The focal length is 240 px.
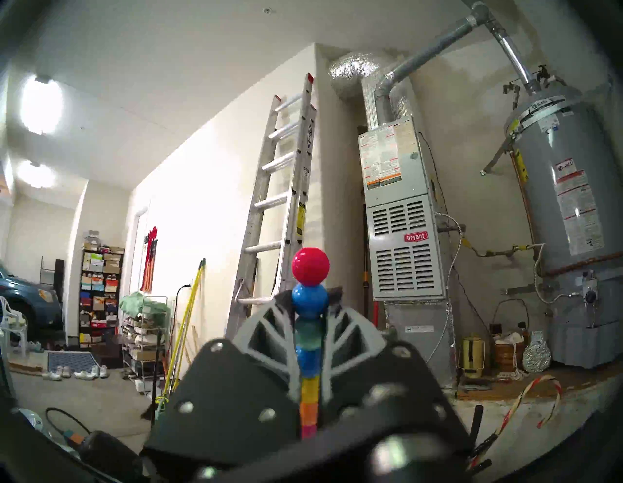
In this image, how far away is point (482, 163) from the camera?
1.64 metres

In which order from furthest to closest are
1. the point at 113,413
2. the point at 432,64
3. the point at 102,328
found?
the point at 102,328 > the point at 432,64 > the point at 113,413

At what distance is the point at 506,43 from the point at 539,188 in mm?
1060

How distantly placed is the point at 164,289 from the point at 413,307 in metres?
2.70

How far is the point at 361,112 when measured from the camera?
2.30 meters

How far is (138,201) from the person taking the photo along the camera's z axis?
4009 mm

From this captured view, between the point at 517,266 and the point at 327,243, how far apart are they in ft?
4.22

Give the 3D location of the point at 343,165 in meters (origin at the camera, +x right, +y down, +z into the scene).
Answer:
(0.288, -0.572, 1.852)

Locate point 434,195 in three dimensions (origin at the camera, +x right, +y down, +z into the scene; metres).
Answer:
(0.697, -0.227, 1.249)

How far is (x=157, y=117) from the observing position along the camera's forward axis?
105.68 inches

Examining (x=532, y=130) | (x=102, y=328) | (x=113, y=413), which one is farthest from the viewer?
(x=102, y=328)

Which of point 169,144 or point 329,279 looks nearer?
point 329,279

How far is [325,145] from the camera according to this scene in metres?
1.67

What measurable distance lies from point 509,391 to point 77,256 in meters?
5.57

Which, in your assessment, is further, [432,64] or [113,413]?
[432,64]

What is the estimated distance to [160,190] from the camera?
11.087 ft

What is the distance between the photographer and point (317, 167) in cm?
158.0

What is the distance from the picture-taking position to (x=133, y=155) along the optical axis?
336.9 cm

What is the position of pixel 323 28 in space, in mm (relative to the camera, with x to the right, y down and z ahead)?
(134, -1782, 1780)

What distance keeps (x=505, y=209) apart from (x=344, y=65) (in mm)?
1708

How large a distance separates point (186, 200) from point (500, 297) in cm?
316.2

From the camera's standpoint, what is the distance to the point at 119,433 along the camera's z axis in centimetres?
129.9
